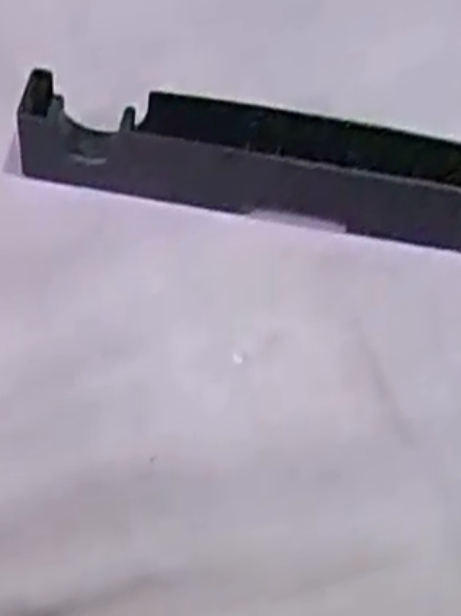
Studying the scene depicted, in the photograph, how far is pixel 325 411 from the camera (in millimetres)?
331

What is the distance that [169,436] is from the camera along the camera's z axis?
1.039 ft

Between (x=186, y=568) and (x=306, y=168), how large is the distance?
0.15 metres

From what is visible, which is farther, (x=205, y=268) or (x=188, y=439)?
(x=205, y=268)

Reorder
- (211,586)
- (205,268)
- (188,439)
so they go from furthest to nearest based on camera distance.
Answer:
(205,268), (188,439), (211,586)

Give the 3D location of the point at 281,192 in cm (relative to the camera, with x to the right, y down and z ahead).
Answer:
(1.7, -4.0, 38.1)

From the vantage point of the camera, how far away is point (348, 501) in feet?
1.01

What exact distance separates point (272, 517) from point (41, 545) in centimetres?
6.8

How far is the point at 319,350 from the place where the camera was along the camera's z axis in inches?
13.63

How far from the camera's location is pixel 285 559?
0.969 ft

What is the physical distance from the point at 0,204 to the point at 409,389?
15.8cm

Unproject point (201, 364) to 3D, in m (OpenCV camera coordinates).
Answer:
(-0.009, 0.018, 0.336)

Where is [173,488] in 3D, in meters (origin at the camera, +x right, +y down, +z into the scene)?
(-0.016, 0.053, 0.303)

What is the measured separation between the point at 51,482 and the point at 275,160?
0.464 ft

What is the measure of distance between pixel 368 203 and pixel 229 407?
0.317 ft

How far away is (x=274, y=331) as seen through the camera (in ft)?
1.14

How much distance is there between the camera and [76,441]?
315mm

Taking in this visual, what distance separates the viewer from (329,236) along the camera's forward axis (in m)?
0.38

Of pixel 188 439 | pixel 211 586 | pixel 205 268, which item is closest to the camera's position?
pixel 211 586

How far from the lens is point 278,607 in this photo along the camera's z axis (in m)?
0.29

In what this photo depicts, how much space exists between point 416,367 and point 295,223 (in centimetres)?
7.1

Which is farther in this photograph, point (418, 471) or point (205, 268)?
point (205, 268)

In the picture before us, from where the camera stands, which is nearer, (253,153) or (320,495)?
(320,495)
